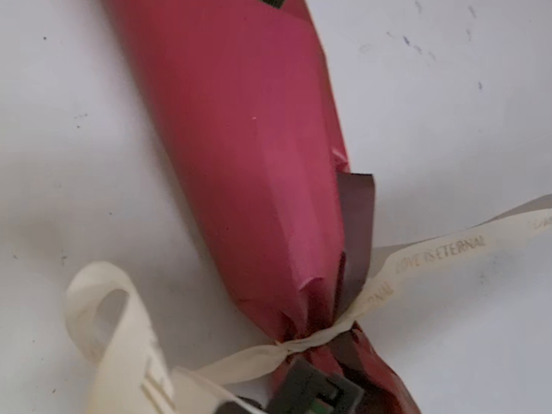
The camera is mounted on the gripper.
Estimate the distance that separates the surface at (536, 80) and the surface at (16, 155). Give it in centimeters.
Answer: 51 centimeters
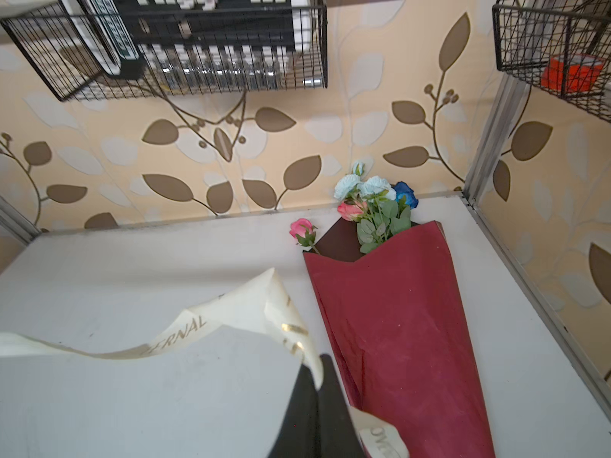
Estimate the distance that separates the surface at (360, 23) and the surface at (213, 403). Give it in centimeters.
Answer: 61 centimeters
